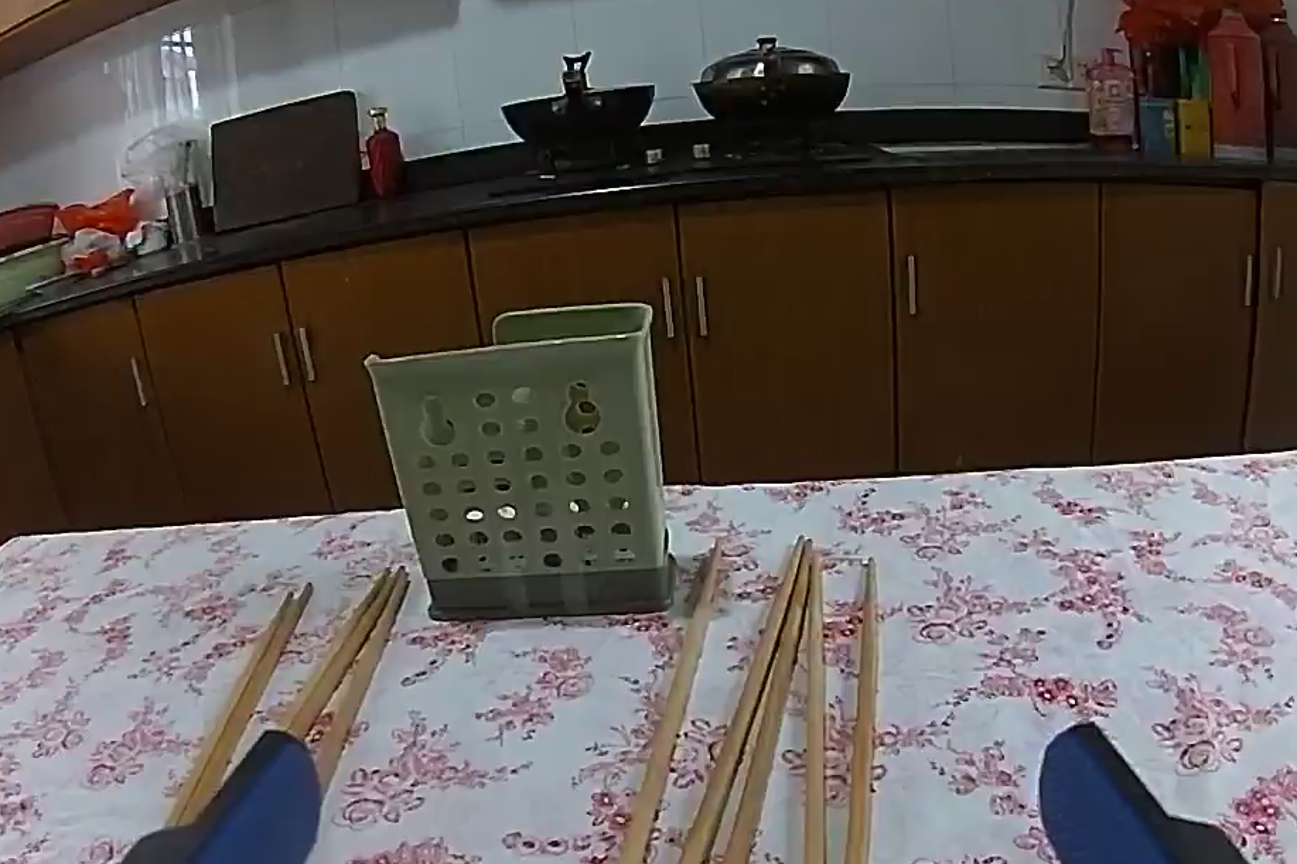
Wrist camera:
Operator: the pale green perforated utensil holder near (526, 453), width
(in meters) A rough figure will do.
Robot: About 0.13 m
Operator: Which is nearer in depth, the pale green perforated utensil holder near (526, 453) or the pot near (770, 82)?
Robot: The pale green perforated utensil holder
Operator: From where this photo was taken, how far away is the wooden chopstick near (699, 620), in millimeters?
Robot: About 417 mm
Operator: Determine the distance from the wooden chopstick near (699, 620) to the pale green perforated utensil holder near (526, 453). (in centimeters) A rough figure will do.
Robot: About 11 cm
